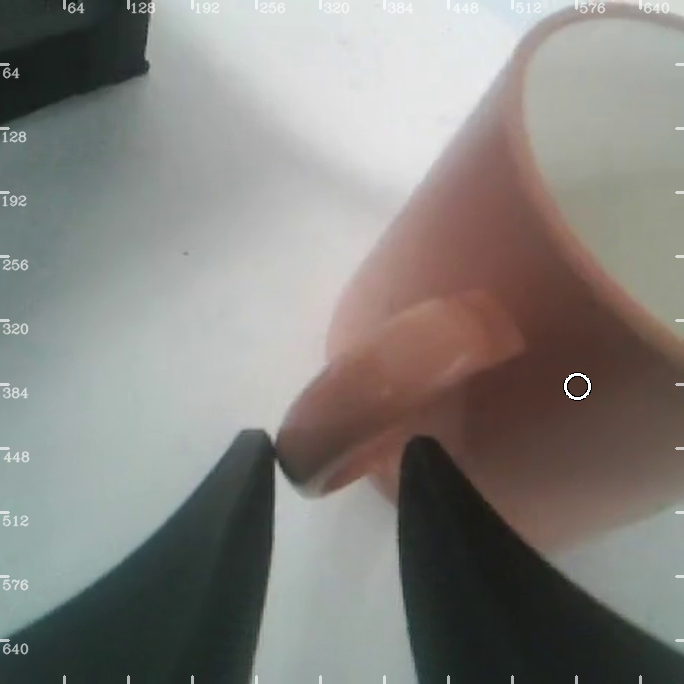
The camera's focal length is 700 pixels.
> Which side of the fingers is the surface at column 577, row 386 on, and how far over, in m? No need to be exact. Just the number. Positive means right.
+0.03
